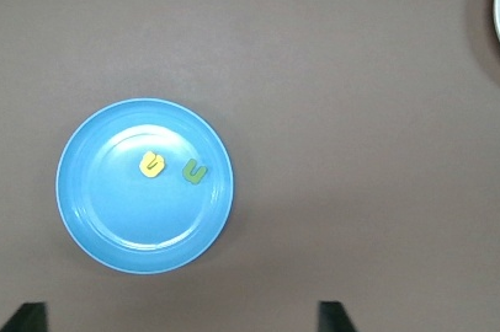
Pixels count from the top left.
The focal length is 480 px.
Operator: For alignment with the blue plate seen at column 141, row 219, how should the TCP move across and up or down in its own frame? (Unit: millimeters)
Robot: left 75 and down 71
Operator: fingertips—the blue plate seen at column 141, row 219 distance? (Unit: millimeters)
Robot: 395
